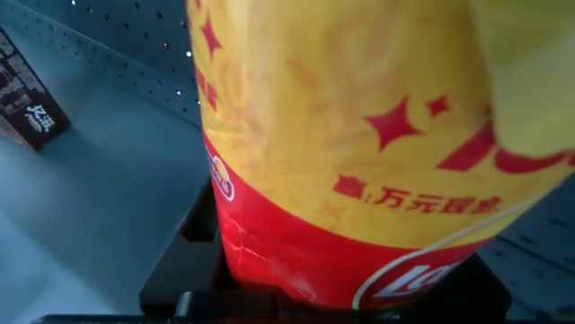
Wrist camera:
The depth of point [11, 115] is 0.28 m.
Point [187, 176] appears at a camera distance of 0.31 m.
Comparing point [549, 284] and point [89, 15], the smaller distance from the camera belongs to point [549, 284].
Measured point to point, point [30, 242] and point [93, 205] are 0.05 m apart.
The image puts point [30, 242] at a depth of 0.25 m.
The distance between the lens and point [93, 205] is 0.28 m.
